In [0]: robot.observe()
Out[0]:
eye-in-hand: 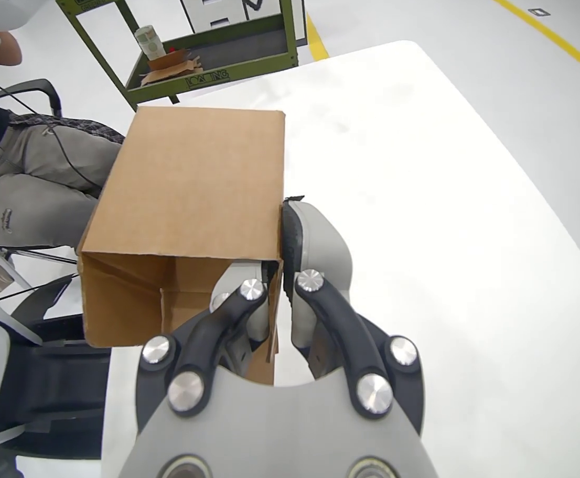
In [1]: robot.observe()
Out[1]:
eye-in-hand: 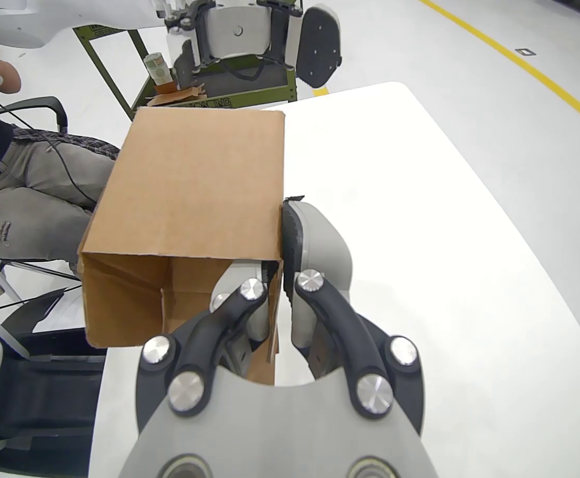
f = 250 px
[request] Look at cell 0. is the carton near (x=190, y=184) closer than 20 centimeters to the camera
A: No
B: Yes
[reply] B
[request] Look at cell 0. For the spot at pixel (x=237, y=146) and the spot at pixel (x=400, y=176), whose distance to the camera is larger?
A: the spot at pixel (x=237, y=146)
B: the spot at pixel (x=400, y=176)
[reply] B
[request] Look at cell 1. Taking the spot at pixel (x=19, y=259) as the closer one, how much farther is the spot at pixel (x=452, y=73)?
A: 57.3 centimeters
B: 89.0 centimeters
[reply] B
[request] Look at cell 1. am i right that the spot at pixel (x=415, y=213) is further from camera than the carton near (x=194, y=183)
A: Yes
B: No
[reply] A
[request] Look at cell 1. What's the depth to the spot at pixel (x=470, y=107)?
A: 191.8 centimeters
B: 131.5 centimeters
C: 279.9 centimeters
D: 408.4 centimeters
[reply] B
